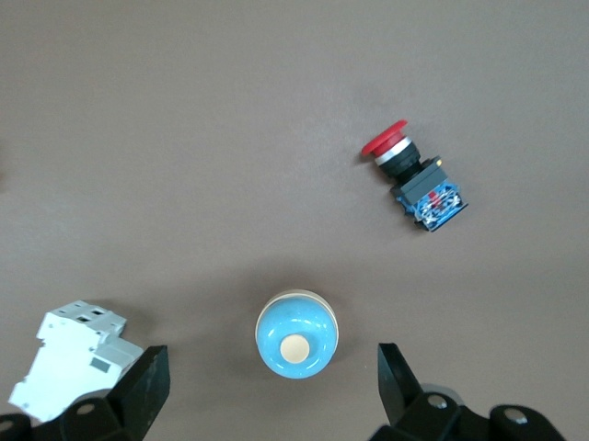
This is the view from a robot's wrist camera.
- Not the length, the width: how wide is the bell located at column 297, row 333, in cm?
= 6.0
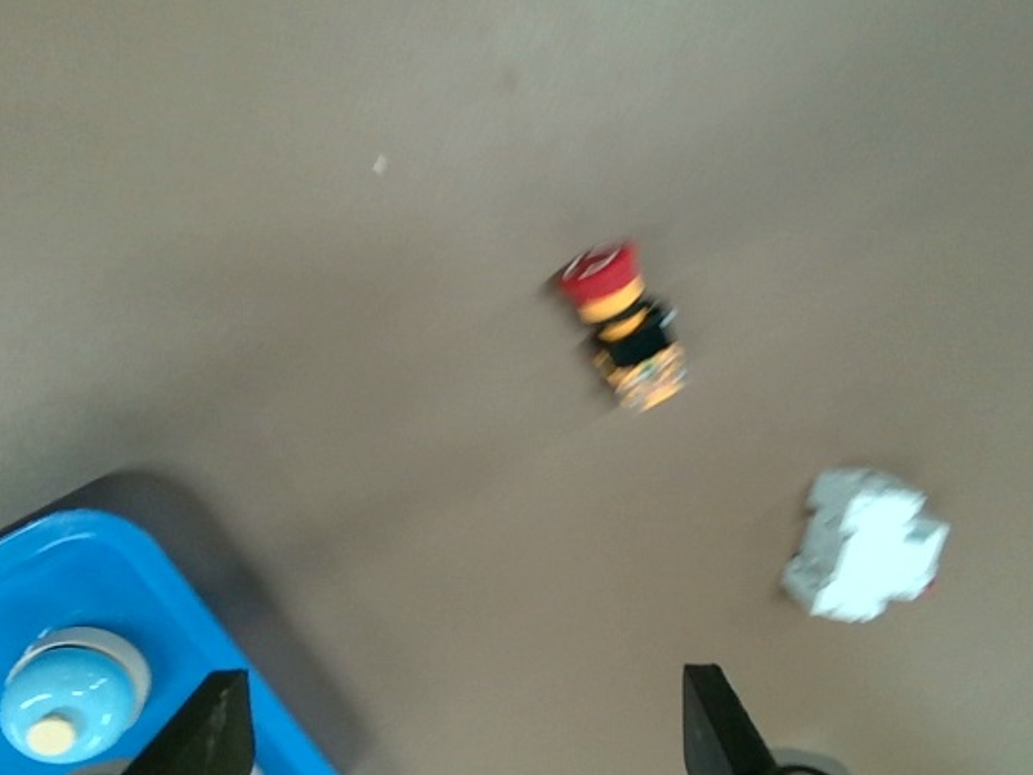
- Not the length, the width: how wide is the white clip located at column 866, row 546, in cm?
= 7.6
